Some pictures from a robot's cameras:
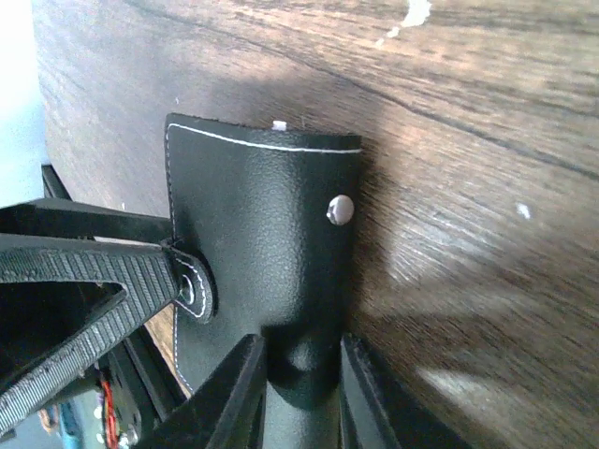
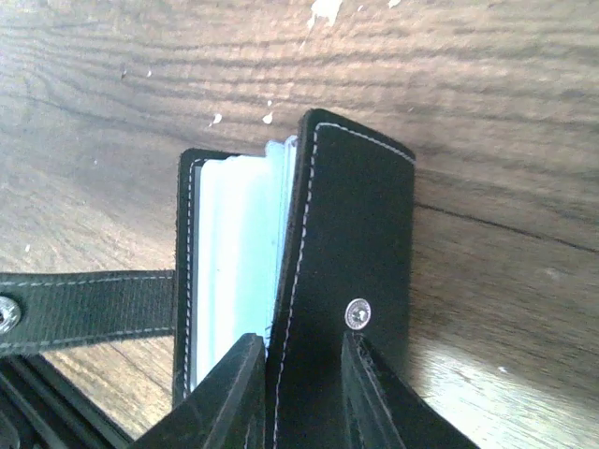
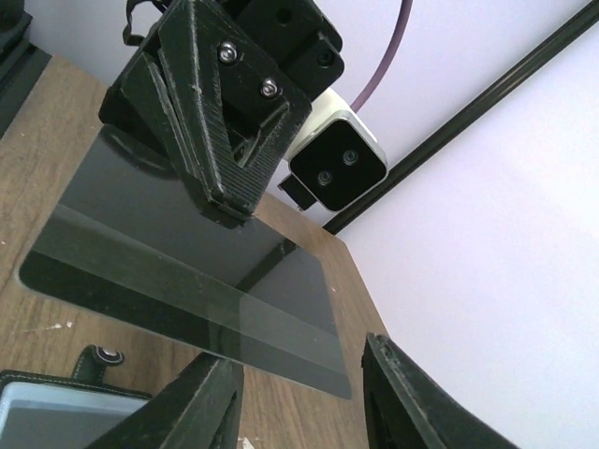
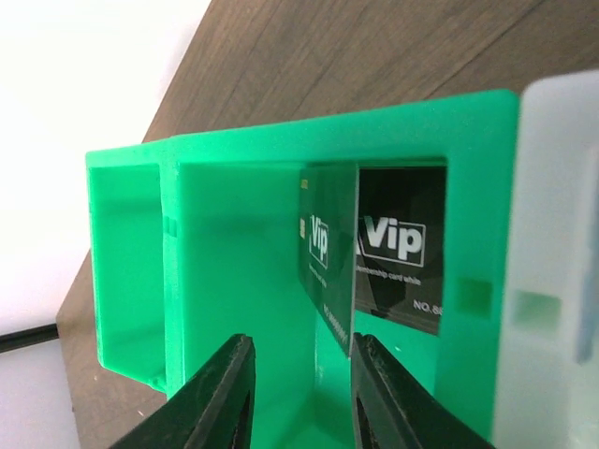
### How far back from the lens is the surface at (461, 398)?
0.067 metres.

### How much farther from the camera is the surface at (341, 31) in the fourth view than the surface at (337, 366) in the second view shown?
0.074 metres.

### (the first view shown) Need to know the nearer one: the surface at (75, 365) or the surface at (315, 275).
The surface at (315, 275).

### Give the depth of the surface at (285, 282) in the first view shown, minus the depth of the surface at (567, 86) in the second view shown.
-0.038 metres.

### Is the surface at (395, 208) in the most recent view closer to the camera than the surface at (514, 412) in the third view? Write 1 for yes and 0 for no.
1

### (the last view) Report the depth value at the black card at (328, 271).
0.123 metres.

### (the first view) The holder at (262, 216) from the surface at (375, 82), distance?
0.038 metres.

